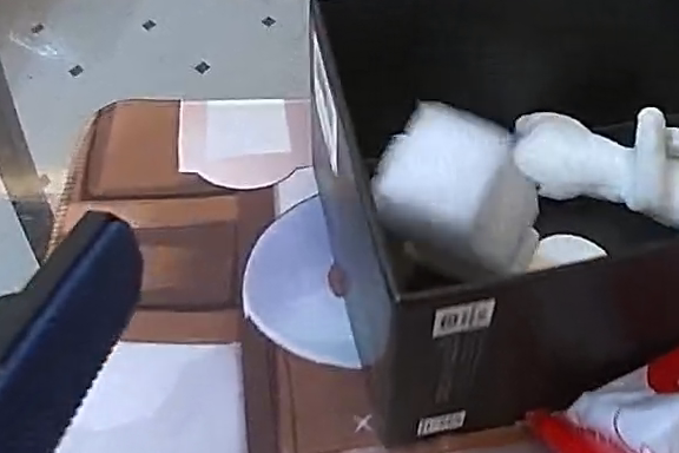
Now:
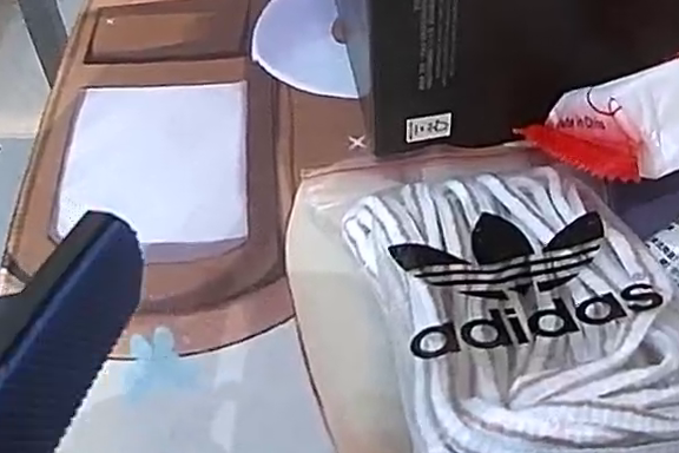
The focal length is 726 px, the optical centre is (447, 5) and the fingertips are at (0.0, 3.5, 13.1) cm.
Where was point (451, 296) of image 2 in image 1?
out of view
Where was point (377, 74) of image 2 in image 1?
[394, 387]
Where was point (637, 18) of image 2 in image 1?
[661, 326]
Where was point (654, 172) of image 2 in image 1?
out of view
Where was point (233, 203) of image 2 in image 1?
out of view
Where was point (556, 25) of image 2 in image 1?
[580, 336]
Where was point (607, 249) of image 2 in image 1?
out of view
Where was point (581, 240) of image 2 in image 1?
out of view
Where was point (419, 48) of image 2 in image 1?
[439, 373]
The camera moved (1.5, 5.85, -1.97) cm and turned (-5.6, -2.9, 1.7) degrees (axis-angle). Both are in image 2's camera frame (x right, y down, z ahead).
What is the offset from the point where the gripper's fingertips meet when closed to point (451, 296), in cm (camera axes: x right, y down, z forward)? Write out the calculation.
Match in image 1: out of view, so can't triangulate
Estimated depth: about 12.7 cm
Right of the camera: about 0.1 cm
Down from the camera: about 5.4 cm
Offset = (right, down, depth) - fingertips = (0.1, 5.4, 12.7) - (0.0, 3.5, 13.1) = (0.1, 1.9, -0.4) cm
Between the fingers? maybe
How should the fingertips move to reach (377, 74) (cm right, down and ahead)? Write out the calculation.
Match in image 1: (394, 387)
Lens distortion: too large to triangulate
Estimated depth: about 17.8 cm
Right of the camera = (x - centre x) * depth / focal length = (377 - 447) * 17.8 / 726 = -1.7 cm
Down from the camera = (y - centre y) * depth / focal length = (74 - 5) * 17.8 / 726 = 1.7 cm
Offset = (right, down, depth) - fingertips = (-1.7, 1.7, 17.8) - (0.0, 3.5, 13.1) = (-1.7, -1.8, 4.7) cm
Between the fingers? no
